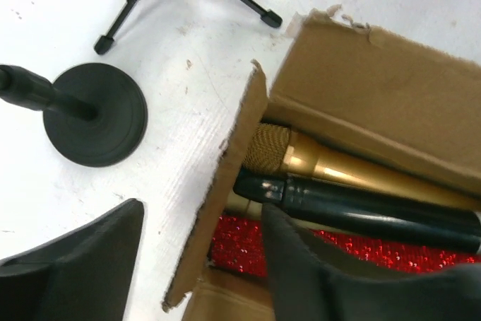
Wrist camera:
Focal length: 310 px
Operator: What's the left-right separation from the fingertips to the small tripod stand at pixel (271, 19)? (Unit: centimetres) Round it. Count right as positive.
Robot: +6
Operator: What's the remaining forward stroke to the small tripod stand at pixel (271, 19)? (Unit: centimetres) Round it.
Robot: 24
